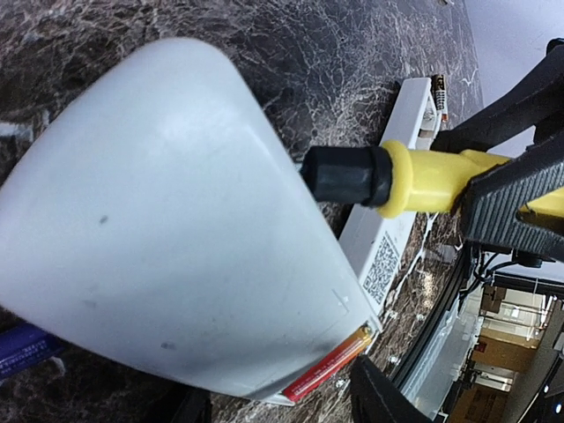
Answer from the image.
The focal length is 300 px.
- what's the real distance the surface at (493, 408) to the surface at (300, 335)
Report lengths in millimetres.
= 5138
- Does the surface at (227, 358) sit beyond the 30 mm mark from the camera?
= yes
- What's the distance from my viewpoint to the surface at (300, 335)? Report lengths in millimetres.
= 77
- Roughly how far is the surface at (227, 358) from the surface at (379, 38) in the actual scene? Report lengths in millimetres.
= 183
